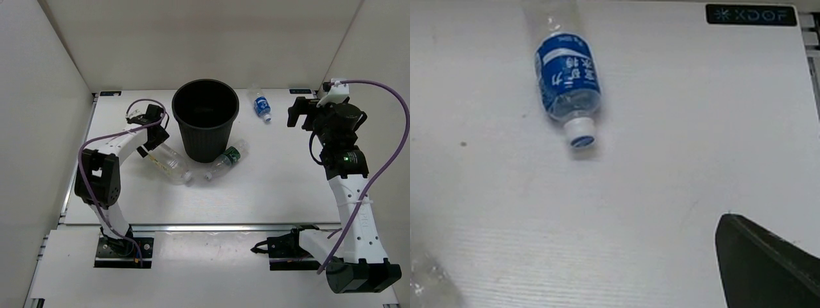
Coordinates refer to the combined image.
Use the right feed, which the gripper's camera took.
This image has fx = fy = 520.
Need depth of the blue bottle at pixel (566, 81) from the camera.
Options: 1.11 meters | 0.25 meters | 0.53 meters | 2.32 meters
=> 0.53 meters
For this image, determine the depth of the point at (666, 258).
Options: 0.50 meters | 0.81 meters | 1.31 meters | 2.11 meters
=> 0.50 meters
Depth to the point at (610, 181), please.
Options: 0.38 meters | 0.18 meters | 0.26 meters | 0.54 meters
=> 0.54 meters
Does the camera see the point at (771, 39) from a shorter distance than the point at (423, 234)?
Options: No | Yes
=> No
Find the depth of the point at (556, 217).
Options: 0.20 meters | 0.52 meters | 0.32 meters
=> 0.52 meters
